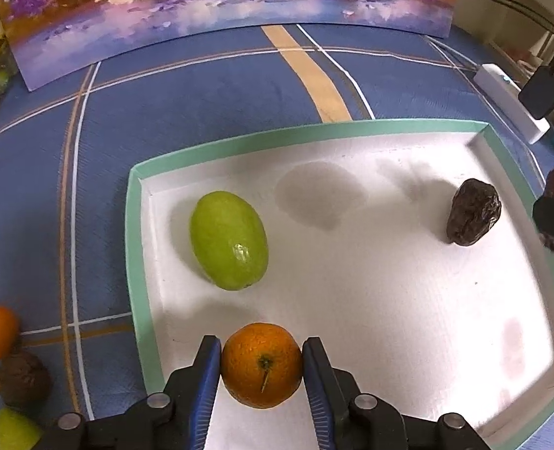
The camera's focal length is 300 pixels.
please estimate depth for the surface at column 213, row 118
216 mm
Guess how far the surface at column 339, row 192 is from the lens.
195 mm
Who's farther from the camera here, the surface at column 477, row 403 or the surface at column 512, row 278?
The surface at column 512, row 278
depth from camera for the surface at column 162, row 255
166 mm
